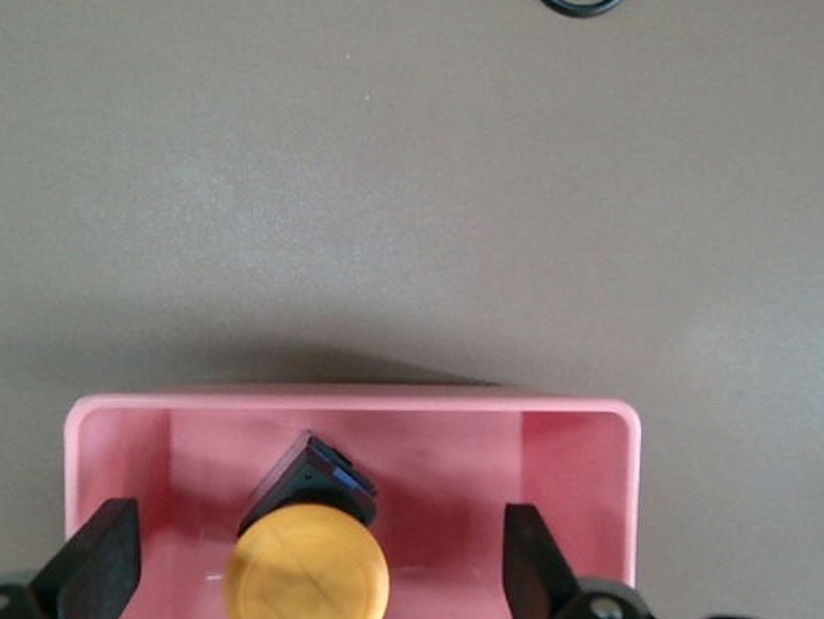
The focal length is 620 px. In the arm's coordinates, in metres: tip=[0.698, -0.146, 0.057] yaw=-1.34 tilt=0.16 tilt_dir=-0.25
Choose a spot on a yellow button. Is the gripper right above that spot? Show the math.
Yellow button: pixel (308, 571)
Where the gripper would land: (327, 518)
Gap right in the picture ≈ -0.004 m
Gap up in the picture ≈ -0.004 m
Picture right, in the arm's axes = (cos(yaw), sin(yaw)) = (cos(-1.34), sin(-1.34)) = (0.229, -0.973)
Picture up, in the arm's axes = (-sin(yaw), cos(yaw)) = (0.973, 0.229)
Move = gap right × picture right + gap up × picture up = -0.004 × (0.229, -0.973) + (-0.004) × (0.973, 0.229) = (-0.005, 0.003) m
Target = tip + move = (0.698, -0.146) + (-0.005, 0.003) = (0.693, -0.143) m
Length of the move = √((-0.005)² + 0.003²) = 0.006 m
Lined up (within 0.02 m)? 0.006 < 0.02, so yes
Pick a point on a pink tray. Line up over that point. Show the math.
Pink tray: pixel (448, 454)
Where the gripper would land: (327, 518)
Gap right in the picture ≈ 0.046 m
Gap up in the picture ≈ 0.002 m
Picture right, in the arm's axes = (cos(yaw), sin(yaw)) = (cos(-1.34), sin(-1.34)) = (0.229, -0.973)
Picture up, in the arm's axes = (-sin(yaw), cos(yaw)) = (0.973, 0.229)
Move = gap right × picture right + gap up × picture up = 0.046 × (0.229, -0.973) + 0.002 × (0.973, 0.229) = (0.012, -0.044) m
Target = tip + move = (0.698, -0.146) + (0.012, -0.044) = (0.710, -0.190) m
Length of the move = √(0.012² + (-0.044)²) = 0.046 m
Lined up already (within 0.02 m)? 0.046 ≥ 0.02, so no
